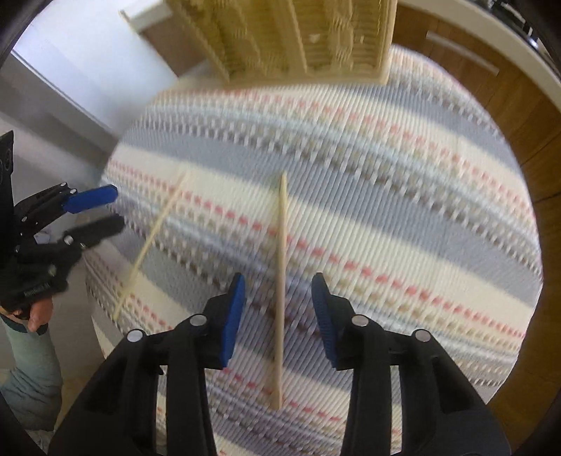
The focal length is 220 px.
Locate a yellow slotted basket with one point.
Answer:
(298, 35)

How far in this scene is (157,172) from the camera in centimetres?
21.3

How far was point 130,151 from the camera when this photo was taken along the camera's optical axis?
9.29 inches

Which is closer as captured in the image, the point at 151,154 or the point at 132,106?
the point at 151,154

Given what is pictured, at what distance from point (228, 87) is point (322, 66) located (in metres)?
0.106

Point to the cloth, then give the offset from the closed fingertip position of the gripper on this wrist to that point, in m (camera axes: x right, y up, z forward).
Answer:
(421, 210), offset (0.113, 0.051, 0.017)

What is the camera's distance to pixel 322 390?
0.461 ft

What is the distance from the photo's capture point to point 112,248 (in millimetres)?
216

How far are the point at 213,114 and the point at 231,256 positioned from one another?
15.7 cm

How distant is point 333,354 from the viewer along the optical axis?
0.075 m

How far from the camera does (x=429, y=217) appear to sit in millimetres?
144

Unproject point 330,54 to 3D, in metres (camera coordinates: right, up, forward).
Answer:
(0.045, 0.153, 0.140)

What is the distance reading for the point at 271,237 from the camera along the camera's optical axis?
170 millimetres

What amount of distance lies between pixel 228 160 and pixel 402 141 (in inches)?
6.33

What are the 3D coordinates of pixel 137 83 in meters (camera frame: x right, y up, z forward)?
(-0.375, 0.382, 0.379)

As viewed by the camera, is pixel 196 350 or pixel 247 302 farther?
pixel 247 302

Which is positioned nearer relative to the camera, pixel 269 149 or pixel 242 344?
pixel 242 344

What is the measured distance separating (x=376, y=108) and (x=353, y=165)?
70 mm

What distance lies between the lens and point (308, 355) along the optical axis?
0.149m
